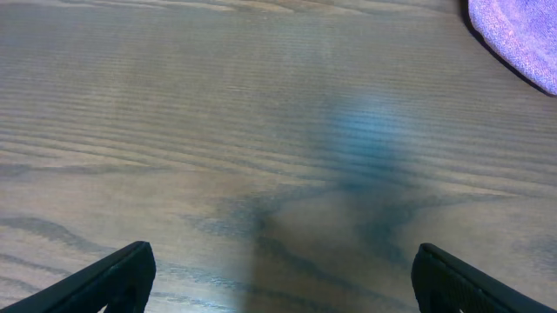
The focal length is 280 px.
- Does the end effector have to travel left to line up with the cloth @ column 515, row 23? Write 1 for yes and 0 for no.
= 0
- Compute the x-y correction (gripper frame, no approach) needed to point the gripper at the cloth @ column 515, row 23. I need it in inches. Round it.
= right: 8, up: 3
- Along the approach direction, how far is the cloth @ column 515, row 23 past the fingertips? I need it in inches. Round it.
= 8
